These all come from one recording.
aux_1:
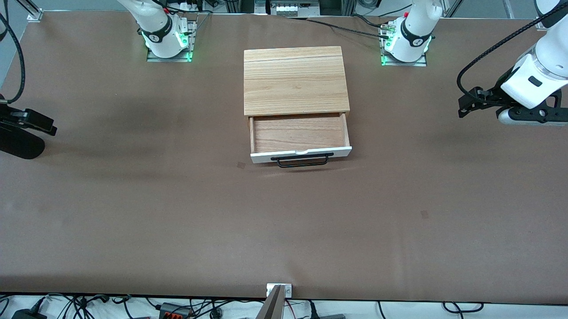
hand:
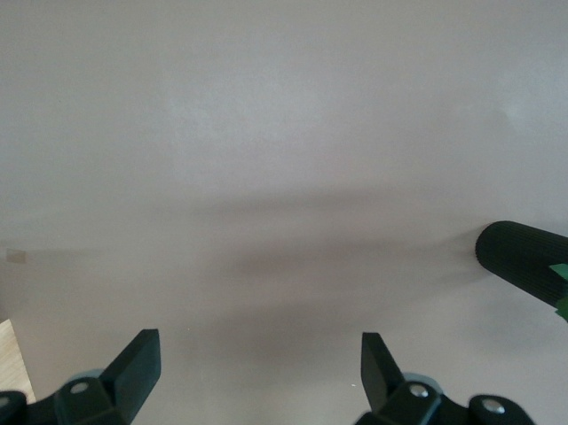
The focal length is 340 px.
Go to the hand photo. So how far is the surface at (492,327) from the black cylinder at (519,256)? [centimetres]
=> 20.1 cm.
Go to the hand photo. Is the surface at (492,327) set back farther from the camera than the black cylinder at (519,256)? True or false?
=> True.
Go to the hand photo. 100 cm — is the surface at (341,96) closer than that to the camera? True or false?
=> True.
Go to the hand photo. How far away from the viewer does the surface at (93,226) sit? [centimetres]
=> 55.7 cm.
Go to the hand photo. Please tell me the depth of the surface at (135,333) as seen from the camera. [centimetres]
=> 59.3 cm.
